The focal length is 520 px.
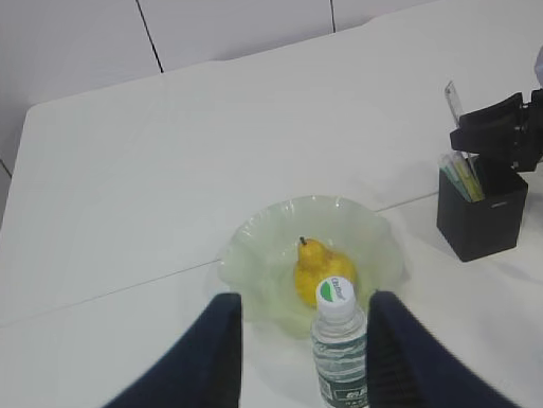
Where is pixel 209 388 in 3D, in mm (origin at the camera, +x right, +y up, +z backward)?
(-10, -29, -83)

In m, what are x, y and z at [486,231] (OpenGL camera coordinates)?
(0.254, -0.032, -0.608)

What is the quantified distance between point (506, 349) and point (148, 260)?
470mm

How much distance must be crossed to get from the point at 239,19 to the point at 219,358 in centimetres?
112.1

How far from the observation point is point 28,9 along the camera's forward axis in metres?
1.022

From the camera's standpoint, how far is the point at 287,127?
3.040ft

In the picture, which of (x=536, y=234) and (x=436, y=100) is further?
(x=436, y=100)

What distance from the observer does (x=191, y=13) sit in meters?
1.095

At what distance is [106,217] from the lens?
0.830 metres

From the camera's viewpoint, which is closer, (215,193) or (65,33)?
(215,193)

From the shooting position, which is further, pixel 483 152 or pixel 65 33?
pixel 65 33

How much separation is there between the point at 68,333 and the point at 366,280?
379mm

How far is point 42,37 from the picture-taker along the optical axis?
1.061 m

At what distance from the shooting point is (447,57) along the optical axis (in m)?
1.007

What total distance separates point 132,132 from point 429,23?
0.670 m

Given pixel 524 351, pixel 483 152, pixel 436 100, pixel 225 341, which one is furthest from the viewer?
pixel 436 100

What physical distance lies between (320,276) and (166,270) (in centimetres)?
23.8

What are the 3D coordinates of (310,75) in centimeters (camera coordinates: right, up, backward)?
(7.9, 25.9, -104.5)

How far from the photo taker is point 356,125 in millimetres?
896

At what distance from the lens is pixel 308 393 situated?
55.4cm

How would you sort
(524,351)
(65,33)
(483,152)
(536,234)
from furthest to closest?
1. (65,33)
2. (536,234)
3. (483,152)
4. (524,351)

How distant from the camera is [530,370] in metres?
0.528

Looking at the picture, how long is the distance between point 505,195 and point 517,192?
13 millimetres
